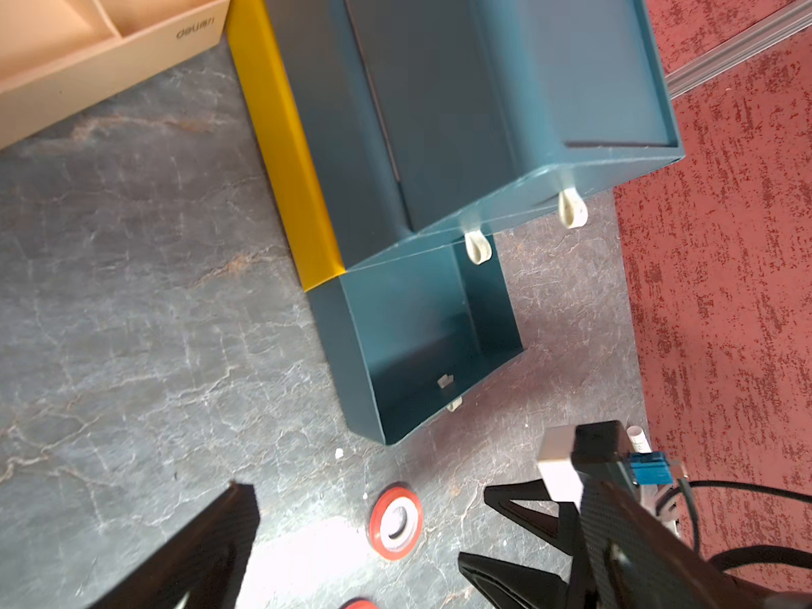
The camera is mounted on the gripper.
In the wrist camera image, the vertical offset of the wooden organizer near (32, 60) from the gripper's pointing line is 0.114 m up.
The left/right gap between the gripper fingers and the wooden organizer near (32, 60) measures 0.207 m to the left.
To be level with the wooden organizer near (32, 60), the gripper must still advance 0.156 m.
